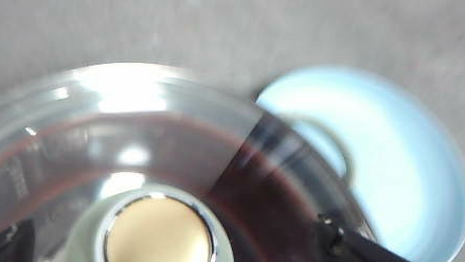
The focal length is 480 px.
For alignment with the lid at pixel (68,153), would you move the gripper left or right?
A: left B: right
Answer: A
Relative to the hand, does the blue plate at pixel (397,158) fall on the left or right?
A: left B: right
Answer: B
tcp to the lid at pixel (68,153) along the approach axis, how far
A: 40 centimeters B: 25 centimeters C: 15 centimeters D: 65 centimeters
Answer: C
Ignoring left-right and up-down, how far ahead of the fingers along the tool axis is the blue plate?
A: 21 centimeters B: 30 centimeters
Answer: B
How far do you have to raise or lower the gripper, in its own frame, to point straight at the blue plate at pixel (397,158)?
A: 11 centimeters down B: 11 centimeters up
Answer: A
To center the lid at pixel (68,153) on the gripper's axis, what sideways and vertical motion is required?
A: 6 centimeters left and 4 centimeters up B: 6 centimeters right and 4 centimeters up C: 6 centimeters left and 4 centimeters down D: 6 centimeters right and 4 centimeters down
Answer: C
